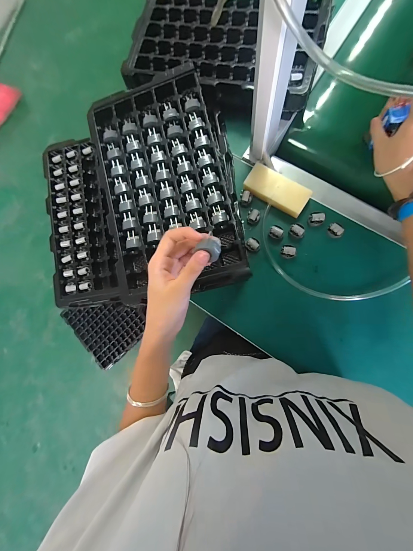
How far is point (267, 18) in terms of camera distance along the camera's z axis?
23.3 cm

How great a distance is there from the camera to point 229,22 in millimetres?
435

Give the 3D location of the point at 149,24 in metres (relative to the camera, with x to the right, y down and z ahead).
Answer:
(-0.113, -0.495, 0.454)

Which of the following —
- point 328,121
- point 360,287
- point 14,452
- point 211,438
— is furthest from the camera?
point 14,452

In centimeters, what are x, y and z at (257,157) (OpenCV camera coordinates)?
(9.9, -23.0, 44.9)

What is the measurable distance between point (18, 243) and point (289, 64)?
1.778 m

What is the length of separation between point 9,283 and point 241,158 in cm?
164.7

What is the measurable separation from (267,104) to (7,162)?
180.9 centimetres

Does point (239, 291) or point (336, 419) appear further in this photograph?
point (239, 291)

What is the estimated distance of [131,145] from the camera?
1.282 feet

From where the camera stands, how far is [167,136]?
38.0cm

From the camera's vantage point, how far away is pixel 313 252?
1.410 feet

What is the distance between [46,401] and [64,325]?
1.537 feet

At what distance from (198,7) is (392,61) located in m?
0.428

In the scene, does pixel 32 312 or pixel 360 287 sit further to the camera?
pixel 32 312

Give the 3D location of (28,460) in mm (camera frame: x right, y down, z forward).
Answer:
(-1067, 1107, 1381)

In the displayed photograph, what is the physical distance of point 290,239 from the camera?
1.439ft

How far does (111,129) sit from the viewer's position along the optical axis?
0.400 metres

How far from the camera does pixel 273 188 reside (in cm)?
43.2

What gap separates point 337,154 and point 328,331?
0.427 m

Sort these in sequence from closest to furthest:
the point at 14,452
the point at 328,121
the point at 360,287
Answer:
1. the point at 360,287
2. the point at 328,121
3. the point at 14,452

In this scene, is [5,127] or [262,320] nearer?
[262,320]

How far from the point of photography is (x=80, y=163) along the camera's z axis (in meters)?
0.507
